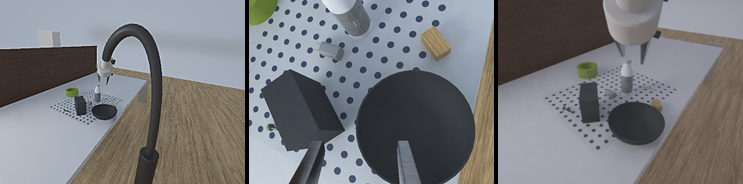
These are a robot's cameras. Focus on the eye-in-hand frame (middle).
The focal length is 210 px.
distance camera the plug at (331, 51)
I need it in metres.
0.396 m
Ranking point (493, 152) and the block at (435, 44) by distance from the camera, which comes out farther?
point (493, 152)
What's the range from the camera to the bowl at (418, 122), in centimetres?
35.2 cm
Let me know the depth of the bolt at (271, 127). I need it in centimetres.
41.7 cm
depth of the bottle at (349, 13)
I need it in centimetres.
32.8 cm
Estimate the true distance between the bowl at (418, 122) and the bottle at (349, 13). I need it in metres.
0.206 m
